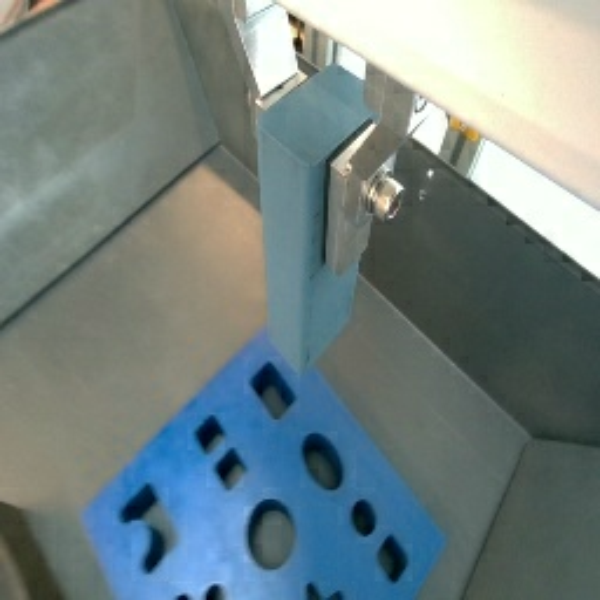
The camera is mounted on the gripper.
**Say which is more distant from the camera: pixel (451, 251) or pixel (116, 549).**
The more distant is pixel (451, 251).

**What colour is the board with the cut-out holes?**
Bright blue.

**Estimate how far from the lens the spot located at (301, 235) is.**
Approximately 13.0 cm.

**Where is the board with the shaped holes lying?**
It is lying on the bottom of the grey metal bin.

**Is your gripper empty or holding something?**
Your gripper is holding a long block.

